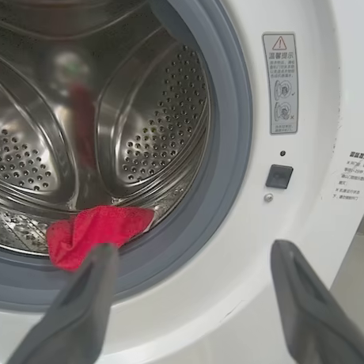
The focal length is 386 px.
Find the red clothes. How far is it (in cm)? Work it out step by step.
Location: (97, 230)
Endpoints: (48, 254), (138, 207)
Apparent size = √((138 - 48)² + (254 - 207)²) = 102 px
Physical size ≈ 10.3 cm
Distance from the camera = focal length · physical size / apparent size = 386 · 10.3 / 102 = 39.0 cm
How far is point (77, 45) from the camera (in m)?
0.586
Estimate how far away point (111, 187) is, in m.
0.729
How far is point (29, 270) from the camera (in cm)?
39.4
